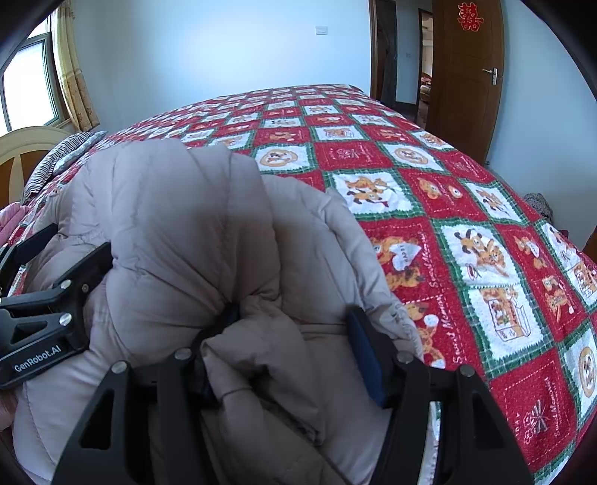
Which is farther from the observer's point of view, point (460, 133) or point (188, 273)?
point (460, 133)

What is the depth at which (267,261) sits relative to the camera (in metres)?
0.107

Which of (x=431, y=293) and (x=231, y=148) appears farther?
(x=231, y=148)

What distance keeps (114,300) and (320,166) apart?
245mm

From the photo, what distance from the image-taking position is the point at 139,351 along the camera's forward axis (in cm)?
7.3

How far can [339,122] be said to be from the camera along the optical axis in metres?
0.385

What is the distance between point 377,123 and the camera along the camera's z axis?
380mm

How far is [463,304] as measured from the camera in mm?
124

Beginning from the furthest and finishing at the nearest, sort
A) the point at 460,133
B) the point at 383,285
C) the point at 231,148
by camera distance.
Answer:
the point at 460,133 > the point at 231,148 > the point at 383,285

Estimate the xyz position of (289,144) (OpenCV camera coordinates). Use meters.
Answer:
(-0.004, -0.164, 0.311)

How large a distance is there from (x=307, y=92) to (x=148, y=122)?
741 mm

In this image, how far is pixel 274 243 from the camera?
11.1 centimetres

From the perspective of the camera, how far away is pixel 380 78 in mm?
2445

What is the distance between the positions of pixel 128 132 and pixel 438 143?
1.164 m

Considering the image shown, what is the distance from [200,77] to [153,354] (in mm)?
2120

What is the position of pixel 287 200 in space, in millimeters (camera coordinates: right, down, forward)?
(-3, -32, 131)

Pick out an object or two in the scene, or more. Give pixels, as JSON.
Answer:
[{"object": "cream headboard", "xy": [22, 149]}, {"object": "brown door", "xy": [466, 75]}]

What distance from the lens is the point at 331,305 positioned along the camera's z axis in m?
0.110
